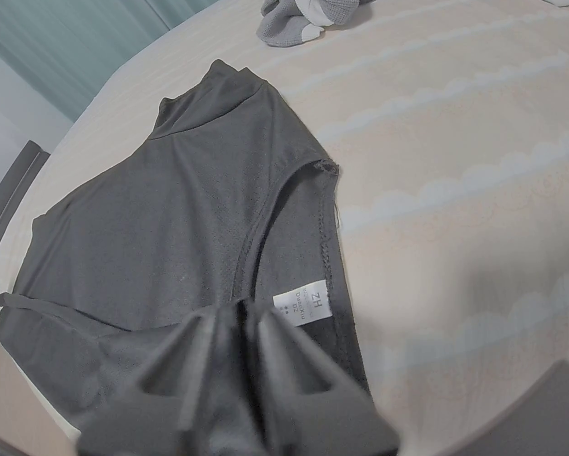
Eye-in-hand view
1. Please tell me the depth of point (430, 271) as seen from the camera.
Point (430, 271) sits about 11.7 centimetres away.
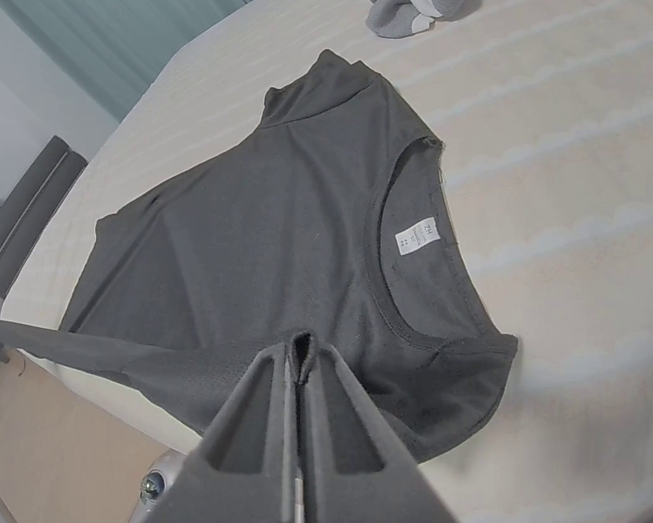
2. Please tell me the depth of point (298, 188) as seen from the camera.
Point (298, 188) sits about 32.6 centimetres away.
